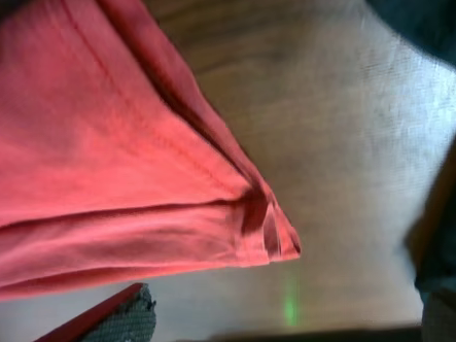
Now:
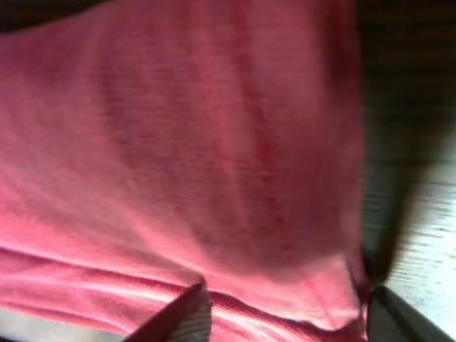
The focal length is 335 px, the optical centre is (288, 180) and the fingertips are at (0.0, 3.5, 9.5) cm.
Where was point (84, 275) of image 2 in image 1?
[66, 226]
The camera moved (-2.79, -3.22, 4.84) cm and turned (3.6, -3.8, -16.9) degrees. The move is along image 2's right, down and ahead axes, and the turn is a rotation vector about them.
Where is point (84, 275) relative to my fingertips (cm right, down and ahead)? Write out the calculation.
Same point in image 1: (66, 226)
Lens distortion: small
With the camera's turn undone = (66, 226) rotated by (-3.6, 3.8, 16.9) degrees = (89, 184)
Shift in y = 184 − 275 = -91 px
Pixels from centre = 184 − 180 = 4 px
Depth = (focal length × move down − pixels from centre × move ahead) / shift = (335 × (-3.22) − 4 × 4.84) / (-91) = (-1078.7 − 19.36) / (-91) = -1098.06 / (-91) = 12.1 cm
Right of the camera = (x − centre x) × depth / focal length = (84 − 288) × 12.1 / 335 = -7.4 cm
Down from the camera = (y − centre y) × depth / focal length = (275 − 180) × 12.1 / 335 = 3.4 cm
Offset = (right, down, depth) − fingertips = (-7.4, 3.4, 12.1) − (0.0, 3.5, 9.5) = (-7.4, -0.1, 2.6) cm
Between the fingers? no
